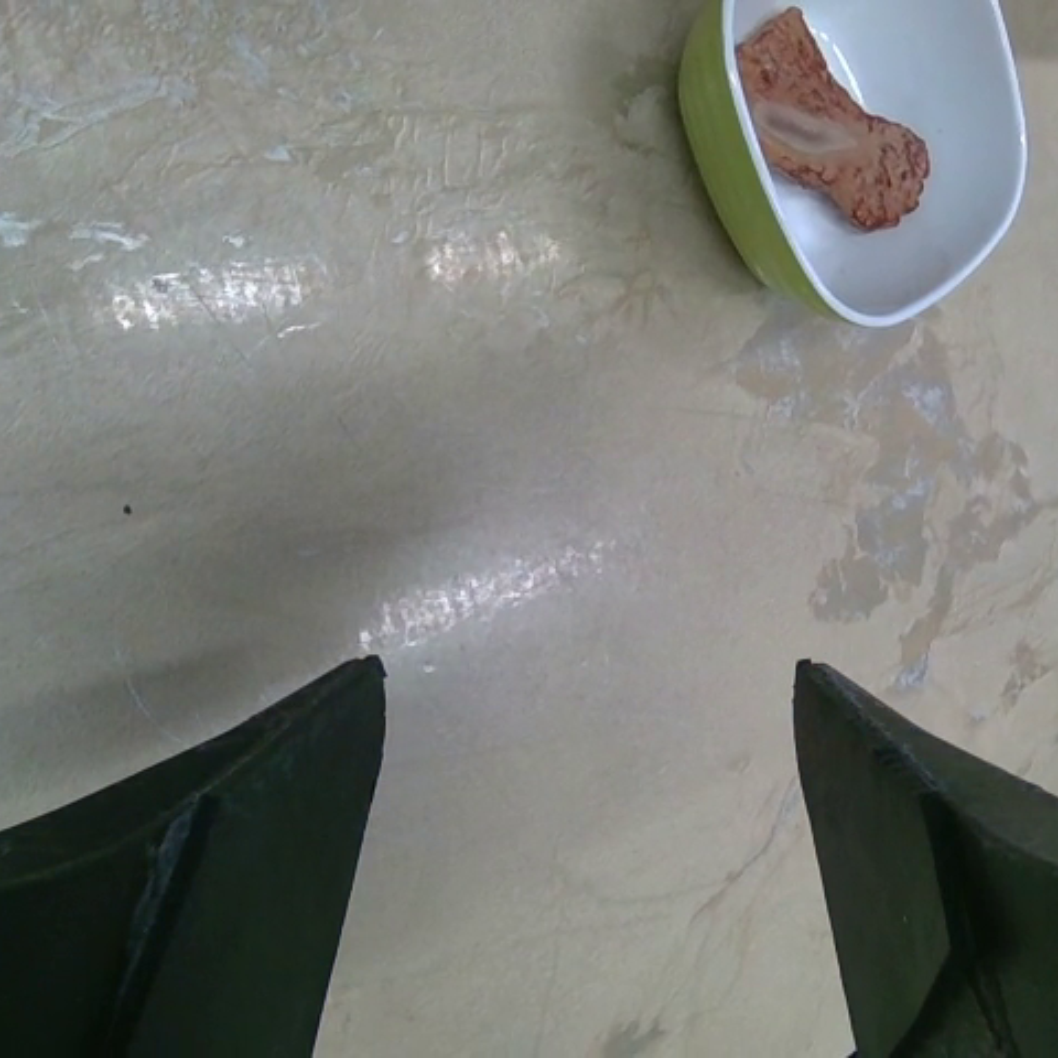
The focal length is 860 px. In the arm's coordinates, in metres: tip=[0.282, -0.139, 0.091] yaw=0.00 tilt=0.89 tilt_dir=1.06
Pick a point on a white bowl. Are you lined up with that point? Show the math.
White bowl: pixel (924, 65)
Going straight down, the gripper lands at: (430, 605)
Error right in the image: about 0.139 m
Error up in the image: about 0.152 m
Image right, in the arm's axes = (cos(yaw), sin(yaw)) = (cos(0.00), sin(0.00)) = (1.000, 0.000)
Image up, in the arm's axes = (-sin(yaw), cos(yaw)) = (0.000, 1.000)
Move = error right * image right + error up * image up = 0.139 * (1.000, 0.000) + 0.152 * (0.000, 1.000) = (0.139, 0.152) m
Target = tip + move = (0.282, -0.139) + (0.139, 0.152) = (0.421, 0.013) m
Distance to move = sqrt(0.139^2 + 0.152^2) = 0.206 m
Lined up (within 0.02 m)? 0.206 >= 0.02, so no
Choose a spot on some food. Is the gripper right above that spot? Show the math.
Food: pixel (843, 153)
Going straight down, the gripper lands at: (430, 605)
Error right in the image: about 0.116 m
Error up in the image: about 0.125 m
Image right, in the arm's axes = (cos(yaw), sin(yaw)) = (cos(0.00), sin(0.00)) = (1.000, 0.000)
Image up, in the arm's axes = (-sin(yaw), cos(yaw)) = (0.000, 1.000)
Move = error right * image right + error up * image up = 0.116 * (1.000, 0.000) + 0.125 * (0.000, 1.000) = (0.116, 0.125) m
Target = tip + move = (0.282, -0.139) + (0.116, 0.125) = (0.398, -0.014) m
Distance to move = sqrt(0.116^2 + 0.125^2) = 0.171 m
Lined up (within 0.02 m)? 0.171 >= 0.02, so no
